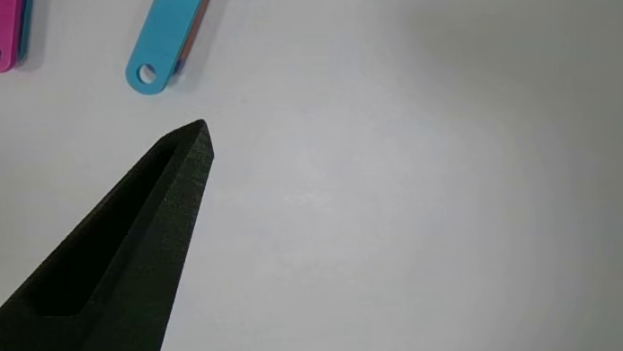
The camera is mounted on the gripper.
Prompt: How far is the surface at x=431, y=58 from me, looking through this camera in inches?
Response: 11

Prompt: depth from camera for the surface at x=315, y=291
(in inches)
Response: 12

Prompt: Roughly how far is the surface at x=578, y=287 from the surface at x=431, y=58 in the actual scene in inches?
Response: 5

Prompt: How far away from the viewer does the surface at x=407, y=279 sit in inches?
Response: 12

